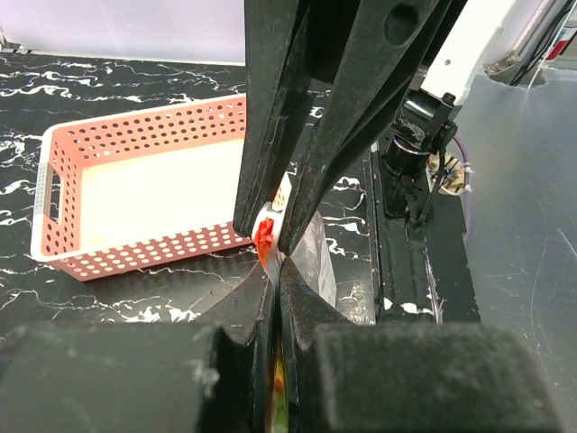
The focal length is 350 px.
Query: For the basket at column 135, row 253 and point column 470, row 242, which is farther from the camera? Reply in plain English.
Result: point column 470, row 242
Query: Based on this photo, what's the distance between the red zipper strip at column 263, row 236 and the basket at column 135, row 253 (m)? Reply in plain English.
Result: I get 0.329 meters.
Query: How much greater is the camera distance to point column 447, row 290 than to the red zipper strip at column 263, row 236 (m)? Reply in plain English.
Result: Looks like 0.327 meters.
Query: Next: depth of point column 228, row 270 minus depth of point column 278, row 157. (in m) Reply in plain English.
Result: Depth difference is 0.339 meters.
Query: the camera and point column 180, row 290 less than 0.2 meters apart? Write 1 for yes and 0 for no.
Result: 0
